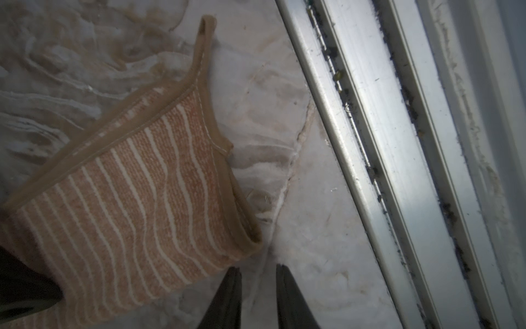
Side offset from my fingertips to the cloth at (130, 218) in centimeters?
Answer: Approximately 9.1 centimetres left.
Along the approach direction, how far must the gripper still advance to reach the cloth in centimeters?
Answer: I'd say 3.7 centimetres.
